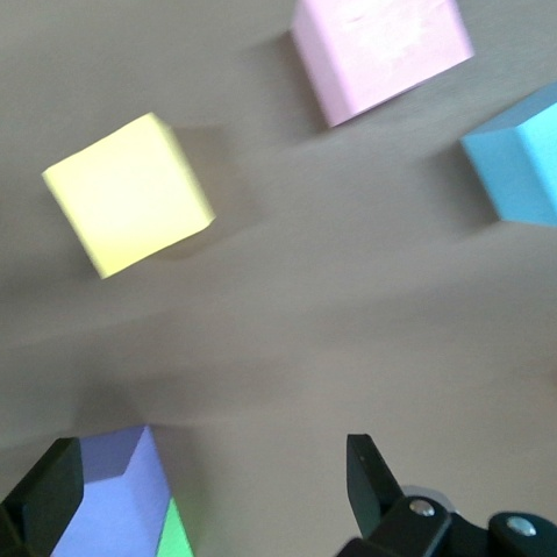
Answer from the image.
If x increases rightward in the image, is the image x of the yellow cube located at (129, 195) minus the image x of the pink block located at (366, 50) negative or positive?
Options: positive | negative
negative

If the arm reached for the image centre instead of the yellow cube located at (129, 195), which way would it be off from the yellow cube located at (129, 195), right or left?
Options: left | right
right

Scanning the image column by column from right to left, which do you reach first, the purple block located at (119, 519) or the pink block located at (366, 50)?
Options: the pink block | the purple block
the pink block

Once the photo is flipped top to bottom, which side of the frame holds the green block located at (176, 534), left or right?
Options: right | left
left

